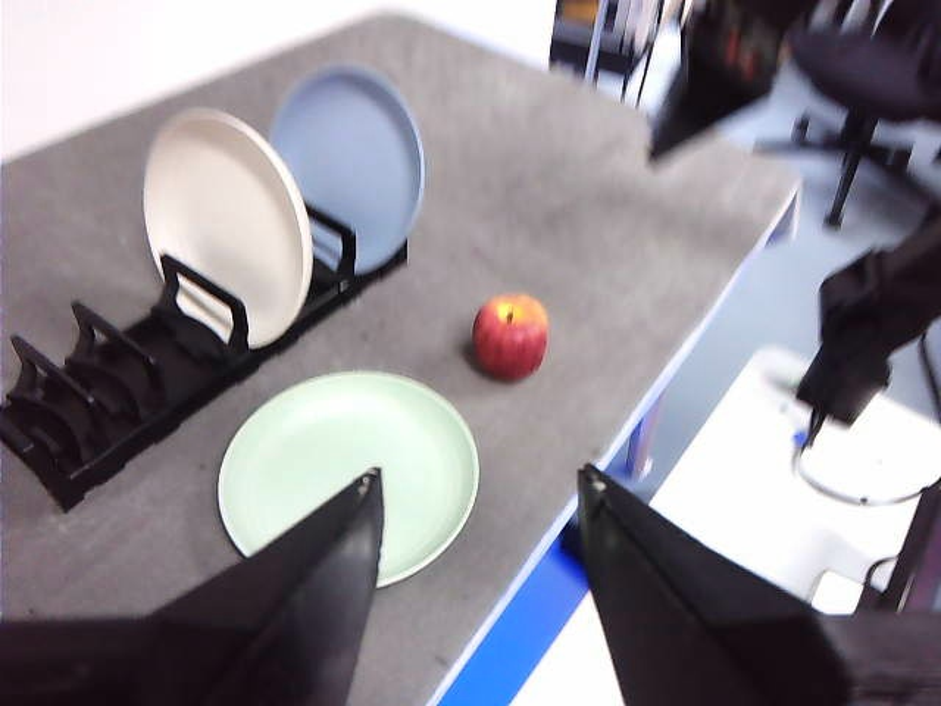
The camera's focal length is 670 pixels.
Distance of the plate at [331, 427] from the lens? About 57.2 cm.
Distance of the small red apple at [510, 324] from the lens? About 59.8 cm.
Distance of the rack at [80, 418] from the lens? About 53.6 cm.
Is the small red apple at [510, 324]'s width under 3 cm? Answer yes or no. No.
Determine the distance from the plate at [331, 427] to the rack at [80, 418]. About 19.6 cm.
